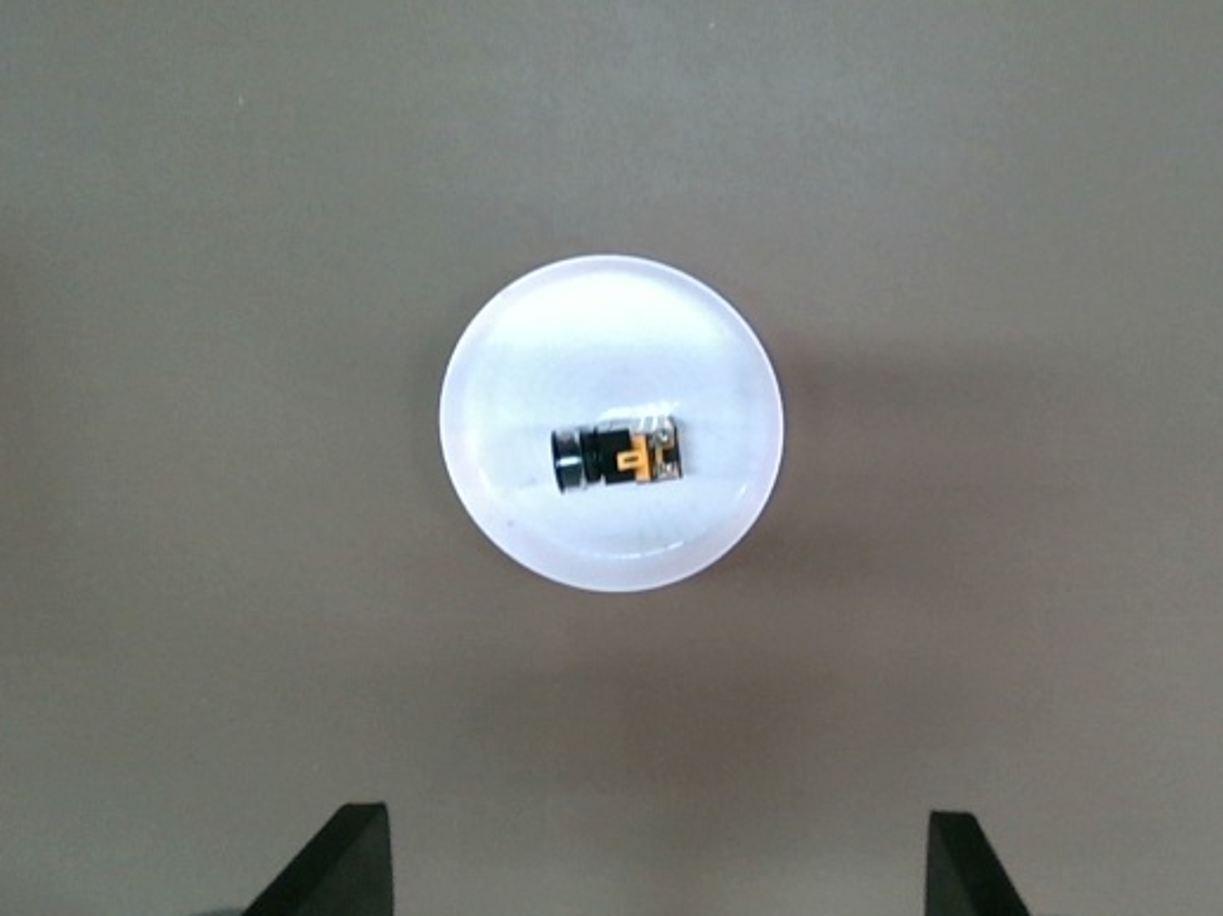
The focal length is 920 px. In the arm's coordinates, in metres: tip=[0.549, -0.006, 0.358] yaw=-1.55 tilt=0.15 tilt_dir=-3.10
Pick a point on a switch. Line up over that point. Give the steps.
Switch: pixel (616, 458)
Spot straight below the gripper: (698, 434)
Gap right in the picture ≈ -0.042 m
Gap up in the picture ≈ -0.004 m
Picture right, in the arm's axes = (cos(yaw), sin(yaw)) = (cos(-1.55), sin(-1.55)) = (0.021, -1.000)
Picture up, in the arm's axes = (-sin(yaw), cos(yaw)) = (1.000, 0.021)
Move = gap right × picture right + gap up × picture up = -0.042 × (0.021, -1.000) + (-0.004) × (1.000, 0.021) = (-0.005, 0.042) m
Target = tip + move = (0.549, -0.006) + (-0.005, 0.042) = (0.544, 0.036) m
Distance to move = √((-0.005)² + 0.042²) = 0.042 m
Already lined up (within 0.02 m)? 0.042 ≥ 0.02, so no
